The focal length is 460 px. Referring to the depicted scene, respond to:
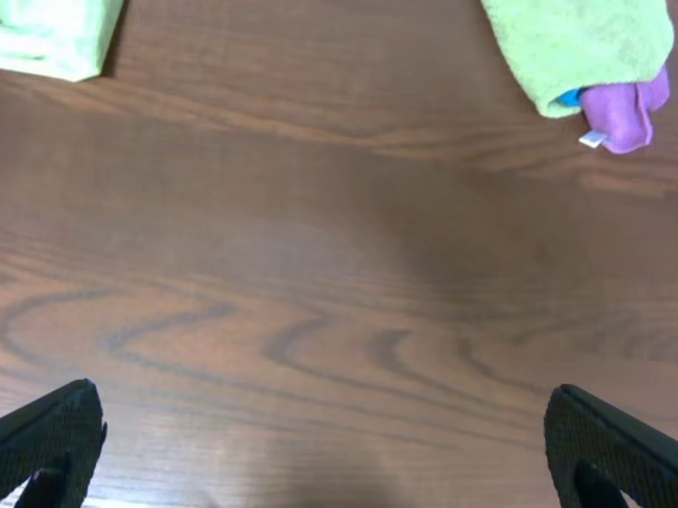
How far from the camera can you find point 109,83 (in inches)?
18.07

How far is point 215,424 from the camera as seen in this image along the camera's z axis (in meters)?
0.38

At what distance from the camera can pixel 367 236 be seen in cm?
44.7

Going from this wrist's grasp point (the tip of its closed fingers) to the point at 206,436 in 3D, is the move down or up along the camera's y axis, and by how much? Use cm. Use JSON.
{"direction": "down", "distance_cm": 11.6}

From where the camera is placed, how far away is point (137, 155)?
439 mm

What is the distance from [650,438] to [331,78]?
48.4 cm

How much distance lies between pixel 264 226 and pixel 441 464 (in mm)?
262

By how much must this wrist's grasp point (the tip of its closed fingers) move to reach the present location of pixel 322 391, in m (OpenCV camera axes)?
(-0.010, 0.085, 0.302)

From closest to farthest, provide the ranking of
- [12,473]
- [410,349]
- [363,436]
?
1. [12,473]
2. [363,436]
3. [410,349]

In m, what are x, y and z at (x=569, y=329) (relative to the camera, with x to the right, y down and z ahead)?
(0.220, 0.072, 0.447)

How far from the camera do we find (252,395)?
1.269ft

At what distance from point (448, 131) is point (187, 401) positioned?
0.37m

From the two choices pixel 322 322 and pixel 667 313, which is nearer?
pixel 322 322

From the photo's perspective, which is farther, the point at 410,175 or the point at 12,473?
the point at 410,175

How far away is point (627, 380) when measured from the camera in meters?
0.44

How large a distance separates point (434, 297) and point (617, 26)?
14.26 inches

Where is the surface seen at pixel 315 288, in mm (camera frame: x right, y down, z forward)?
(-22, 32, 424)

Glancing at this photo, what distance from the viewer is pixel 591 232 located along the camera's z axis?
0.48m

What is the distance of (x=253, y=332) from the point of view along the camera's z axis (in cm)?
40.3

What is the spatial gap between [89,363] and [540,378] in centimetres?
39.8

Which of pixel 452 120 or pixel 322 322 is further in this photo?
pixel 452 120

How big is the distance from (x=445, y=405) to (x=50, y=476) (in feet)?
1.21

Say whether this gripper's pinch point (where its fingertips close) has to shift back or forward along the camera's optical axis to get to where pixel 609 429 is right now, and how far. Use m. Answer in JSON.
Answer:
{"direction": "back", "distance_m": 0.018}

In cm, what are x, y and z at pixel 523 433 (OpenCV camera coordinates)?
(16.2, 15.9, 41.0)

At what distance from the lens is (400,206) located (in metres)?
0.46

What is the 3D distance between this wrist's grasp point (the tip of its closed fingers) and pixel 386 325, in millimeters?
333

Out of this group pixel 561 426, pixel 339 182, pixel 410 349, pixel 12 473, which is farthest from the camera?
pixel 339 182
